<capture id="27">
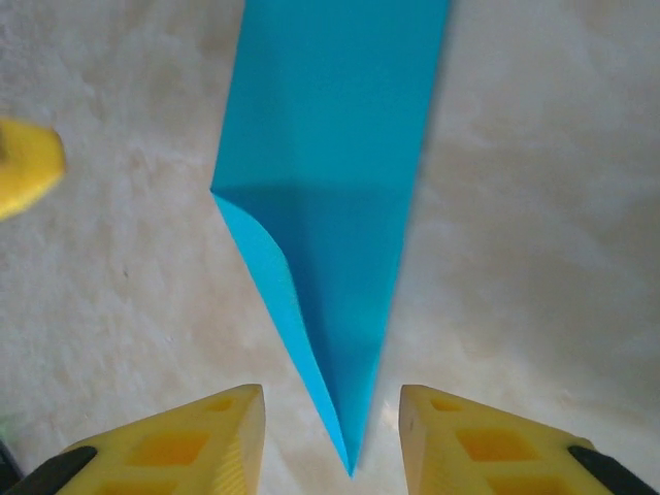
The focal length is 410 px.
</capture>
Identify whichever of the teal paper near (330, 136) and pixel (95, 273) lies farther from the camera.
Looks like pixel (95, 273).
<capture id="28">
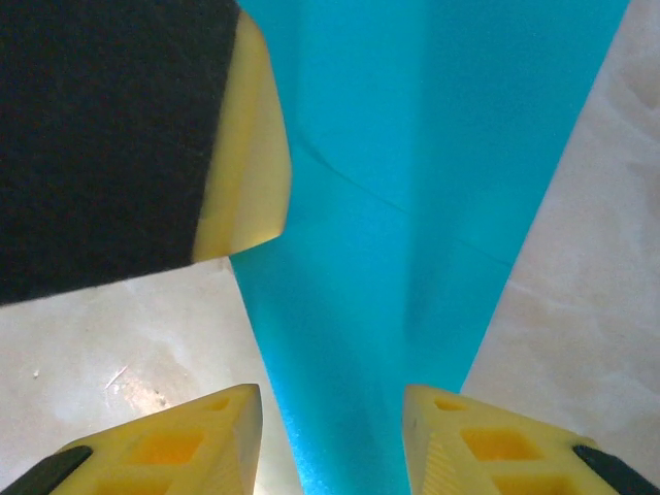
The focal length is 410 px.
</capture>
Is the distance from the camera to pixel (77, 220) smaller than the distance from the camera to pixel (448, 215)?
Yes.
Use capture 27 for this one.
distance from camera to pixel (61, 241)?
Depth: 11.7 inches.
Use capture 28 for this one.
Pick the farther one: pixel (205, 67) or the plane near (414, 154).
The plane near (414, 154) lies farther out.
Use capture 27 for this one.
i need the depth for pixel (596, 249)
4.6 inches, roughly.
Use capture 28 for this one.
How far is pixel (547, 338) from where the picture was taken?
Approximately 4.2 inches.
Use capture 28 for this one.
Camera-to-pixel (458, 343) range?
4.3 inches, roughly.
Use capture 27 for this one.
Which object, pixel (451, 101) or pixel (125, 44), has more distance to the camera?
Pixel (125, 44), by depth.
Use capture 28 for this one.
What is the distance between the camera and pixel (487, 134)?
Close to 4.5 inches.
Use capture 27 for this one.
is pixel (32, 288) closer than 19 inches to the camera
Yes.
